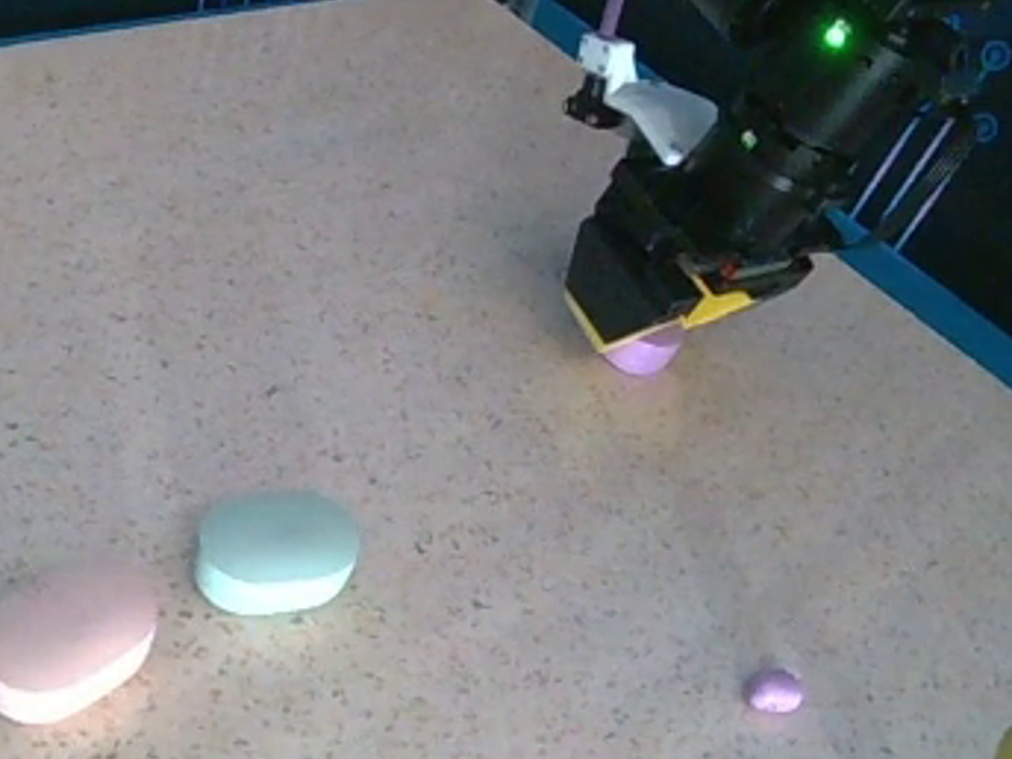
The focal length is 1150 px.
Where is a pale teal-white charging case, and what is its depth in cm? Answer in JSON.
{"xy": [275, 551], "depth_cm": 40.5}
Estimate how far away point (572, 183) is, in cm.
68.6
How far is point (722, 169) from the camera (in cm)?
47.9
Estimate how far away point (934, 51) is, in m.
0.423
